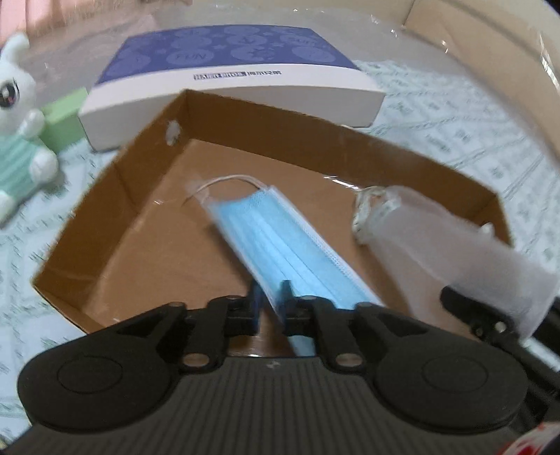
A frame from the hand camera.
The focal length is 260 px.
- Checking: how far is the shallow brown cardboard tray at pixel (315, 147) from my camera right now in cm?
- roughly 23.3 cm
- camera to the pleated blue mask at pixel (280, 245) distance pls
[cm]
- roughly 20.1 cm
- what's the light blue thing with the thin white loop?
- a disposable face mask
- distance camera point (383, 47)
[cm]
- roughly 61.0 cm
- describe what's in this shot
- A black gripper over an open cardboard box with a light blue face mask inside, on a patterned cloth with a blue-topped white box behind it.
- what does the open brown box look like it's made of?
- cardboard
